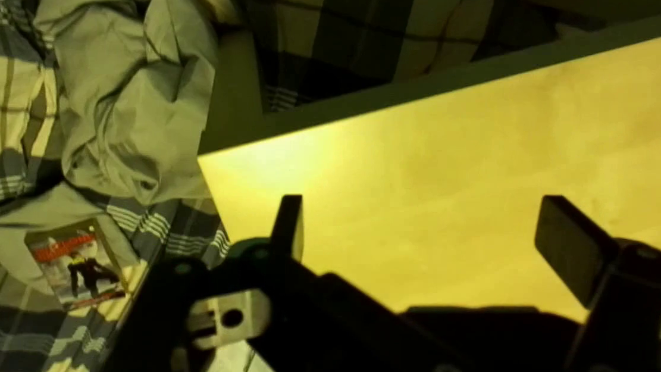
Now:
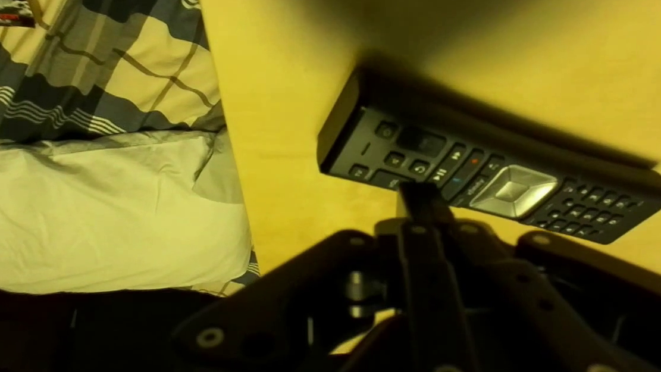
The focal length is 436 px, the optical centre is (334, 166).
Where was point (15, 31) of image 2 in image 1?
[109, 301]
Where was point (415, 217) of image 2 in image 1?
on the gripper
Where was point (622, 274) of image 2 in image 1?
on the gripper
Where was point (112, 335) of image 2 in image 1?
out of view
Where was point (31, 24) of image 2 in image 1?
[123, 295]
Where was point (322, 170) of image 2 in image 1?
out of view
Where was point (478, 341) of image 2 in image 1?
on the gripper
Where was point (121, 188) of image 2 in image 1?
out of view
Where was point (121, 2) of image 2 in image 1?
hidden
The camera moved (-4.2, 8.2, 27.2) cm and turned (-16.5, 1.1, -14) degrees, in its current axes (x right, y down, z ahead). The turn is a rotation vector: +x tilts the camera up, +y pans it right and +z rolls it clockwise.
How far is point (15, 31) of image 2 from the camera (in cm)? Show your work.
In image 1: (109, 301)
Lens distortion: small
Corrected for the turn = (109, 301) rotated by (16.5, -1.1, 14) degrees = (94, 116)
Disparity in y = 116 − 31 = 85 px
Pixels from centre = 116 − 166 = -50 px
Depth = (focal length × move down − pixels from centre × move ahead) / disparity = (436 × 8.2 − (-50) × 27.2) / 85 = (3575.2 − (-1360)) / 85 = 4935.2 / 85 = 58.1 cm
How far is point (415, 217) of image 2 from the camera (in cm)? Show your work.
In image 1: it moves with the camera, so can't triangulate
Estimated depth ≈ 13.7 cm
